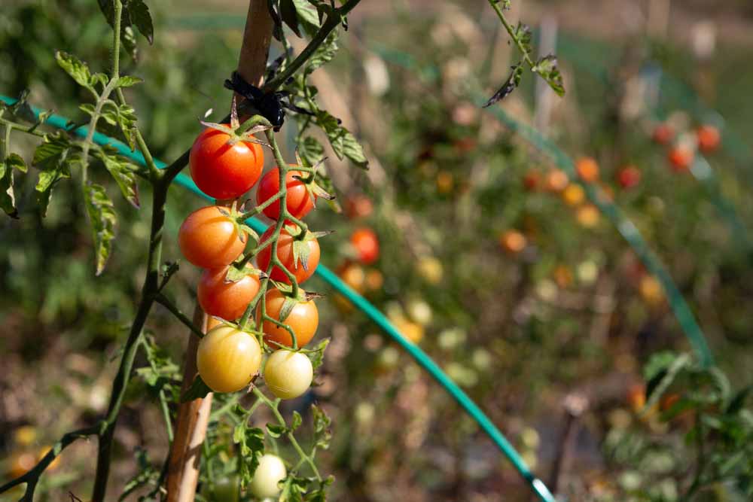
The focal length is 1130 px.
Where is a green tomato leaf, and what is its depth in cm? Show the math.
Pixel: (100, 222)
Edge pixels: (96, 184), (101, 272)
Size in pixels = √((101 - 96)² + (272 - 184)²) = 88 px
Real size ≈ 3.4 cm
Distance from the camera = focal length × real size / size in pixels = 1130 × 3.4 / 88 = 43.7 cm
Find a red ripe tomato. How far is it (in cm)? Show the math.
Pixel: (224, 164)
Edge pixels: (190, 152), (258, 176)
Size in pixels = √((258 - 190)² + (176 - 152)²) = 72 px
Real size ≈ 3.0 cm
Distance from the camera = focal length × real size / size in pixels = 1130 × 3.0 / 72 = 47.1 cm
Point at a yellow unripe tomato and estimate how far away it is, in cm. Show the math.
Pixel: (227, 359)
Edge pixels: (214, 390), (239, 330)
Size in pixels = √((239 - 214)² + (390 - 330)²) = 65 px
Real size ≈ 2.6 cm
Distance from the camera = focal length × real size / size in pixels = 1130 × 2.6 / 65 = 45.2 cm
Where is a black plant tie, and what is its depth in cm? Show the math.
Pixel: (264, 100)
Edge pixels: (226, 80), (312, 115)
Size in pixels = √((312 - 226)² + (115 - 80)²) = 93 px
Real size ≈ 4.1 cm
Distance from the camera = focal length × real size / size in pixels = 1130 × 4.1 / 93 = 49.8 cm
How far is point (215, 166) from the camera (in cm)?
46.9
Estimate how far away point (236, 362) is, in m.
0.449
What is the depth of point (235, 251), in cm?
47.1
